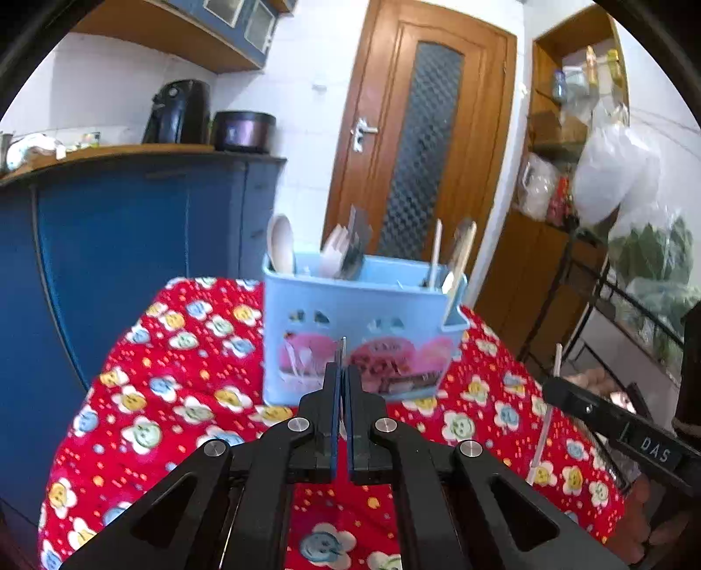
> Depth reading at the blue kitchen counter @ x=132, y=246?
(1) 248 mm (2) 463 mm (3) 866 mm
2
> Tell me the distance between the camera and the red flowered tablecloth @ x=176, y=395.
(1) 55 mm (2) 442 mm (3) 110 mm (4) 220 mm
4
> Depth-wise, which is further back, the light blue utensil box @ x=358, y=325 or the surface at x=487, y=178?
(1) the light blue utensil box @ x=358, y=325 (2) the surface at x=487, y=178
2
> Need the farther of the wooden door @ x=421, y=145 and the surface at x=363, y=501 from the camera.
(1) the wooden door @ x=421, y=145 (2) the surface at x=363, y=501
1
